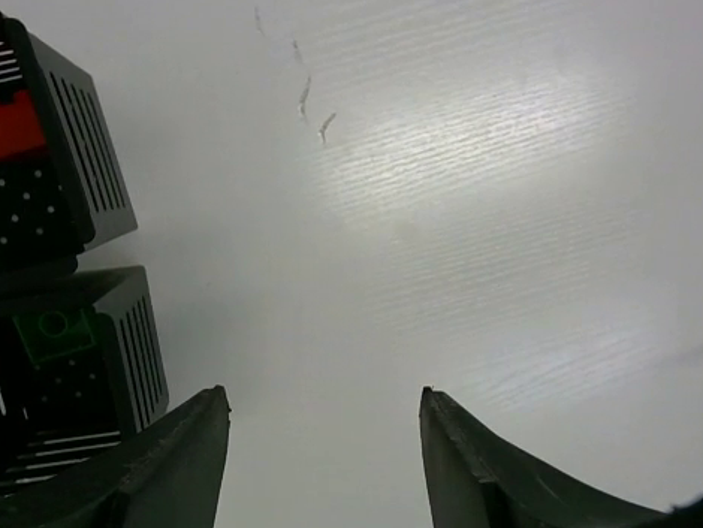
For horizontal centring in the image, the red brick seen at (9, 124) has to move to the right.
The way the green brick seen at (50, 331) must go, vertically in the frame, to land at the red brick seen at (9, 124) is up.
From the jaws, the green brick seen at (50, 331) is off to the left as seen in the photo.
